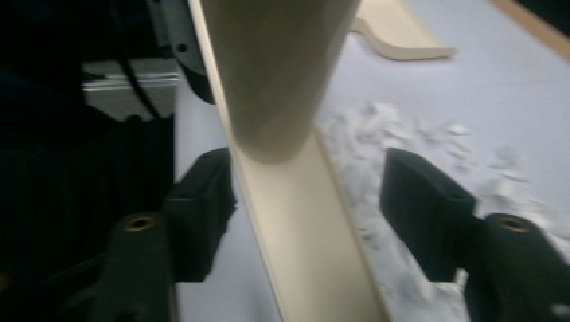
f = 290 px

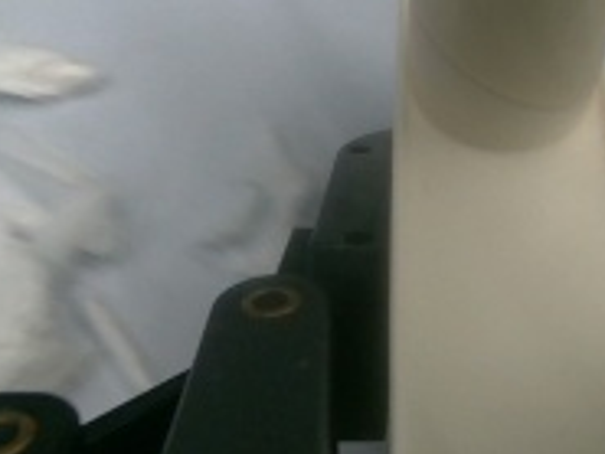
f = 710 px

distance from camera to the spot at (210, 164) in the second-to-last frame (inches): 3
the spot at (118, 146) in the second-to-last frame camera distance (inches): 12
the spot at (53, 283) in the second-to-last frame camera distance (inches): 8
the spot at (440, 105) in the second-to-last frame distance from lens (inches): 12
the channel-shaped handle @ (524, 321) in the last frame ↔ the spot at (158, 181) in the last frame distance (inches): 4
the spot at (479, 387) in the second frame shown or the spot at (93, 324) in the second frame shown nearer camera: spot at (479, 387) in the second frame shown
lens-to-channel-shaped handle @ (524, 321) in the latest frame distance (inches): 3
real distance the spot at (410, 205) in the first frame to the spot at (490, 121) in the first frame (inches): 11
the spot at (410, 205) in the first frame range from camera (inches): 4
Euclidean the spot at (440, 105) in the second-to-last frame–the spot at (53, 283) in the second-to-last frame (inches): 15
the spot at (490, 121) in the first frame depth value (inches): 12
